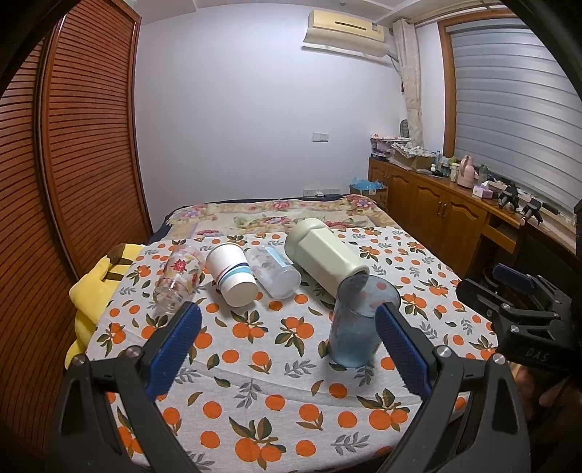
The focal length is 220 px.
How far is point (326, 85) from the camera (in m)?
1.87
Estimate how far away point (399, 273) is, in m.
0.40
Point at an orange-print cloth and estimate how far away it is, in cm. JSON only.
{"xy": [276, 368], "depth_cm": 23.4}
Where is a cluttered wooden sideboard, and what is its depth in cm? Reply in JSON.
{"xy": [436, 197], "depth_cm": 141.7}
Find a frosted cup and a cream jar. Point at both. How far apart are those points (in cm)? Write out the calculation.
Frosted cup: at (274, 271), depth ≈ 32.6 cm
Cream jar: at (323, 258), depth ≈ 33.1 cm
Gap in the image plane ≈ 7.6 cm
Depth gap = 33.1 − 32.6 = 0.5 cm
Straight-line distance = √(gap in the image plane² + depth gap²) = √(7.6² + 0.5²) = 7.6 cm
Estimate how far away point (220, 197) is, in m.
2.25
